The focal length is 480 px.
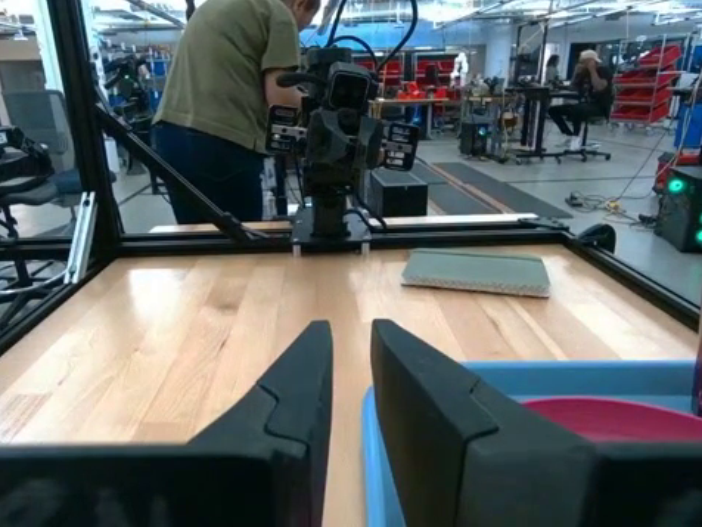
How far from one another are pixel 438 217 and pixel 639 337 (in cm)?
46.6

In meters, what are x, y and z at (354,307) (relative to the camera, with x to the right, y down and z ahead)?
(0.003, 0.052, 0.560)

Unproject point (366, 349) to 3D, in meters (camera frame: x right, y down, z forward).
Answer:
(0.014, 0.084, 0.471)

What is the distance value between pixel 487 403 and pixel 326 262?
643mm

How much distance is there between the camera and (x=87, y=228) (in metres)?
0.698

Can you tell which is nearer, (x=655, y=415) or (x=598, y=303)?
(x=655, y=415)

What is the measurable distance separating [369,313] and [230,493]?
51.6cm

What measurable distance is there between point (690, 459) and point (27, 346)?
0.574 m

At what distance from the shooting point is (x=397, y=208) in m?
2.417

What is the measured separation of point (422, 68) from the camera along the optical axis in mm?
5356

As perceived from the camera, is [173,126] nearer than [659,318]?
No

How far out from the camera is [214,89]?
1170 millimetres

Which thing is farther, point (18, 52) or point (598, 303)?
point (18, 52)

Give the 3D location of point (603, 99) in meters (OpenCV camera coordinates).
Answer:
(2.644, -1.722, 5.180)

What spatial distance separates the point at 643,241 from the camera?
3572 millimetres

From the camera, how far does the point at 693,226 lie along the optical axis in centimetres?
338.1

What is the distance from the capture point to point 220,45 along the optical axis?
115.7 cm

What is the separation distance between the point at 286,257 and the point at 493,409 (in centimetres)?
67.6

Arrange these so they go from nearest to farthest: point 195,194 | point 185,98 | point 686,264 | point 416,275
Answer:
point 416,275 < point 195,194 < point 185,98 < point 686,264

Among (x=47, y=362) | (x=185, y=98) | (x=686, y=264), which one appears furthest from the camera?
(x=686, y=264)

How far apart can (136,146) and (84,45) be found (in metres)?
0.157

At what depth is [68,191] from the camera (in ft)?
8.576

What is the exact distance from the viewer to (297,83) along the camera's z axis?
0.621 metres
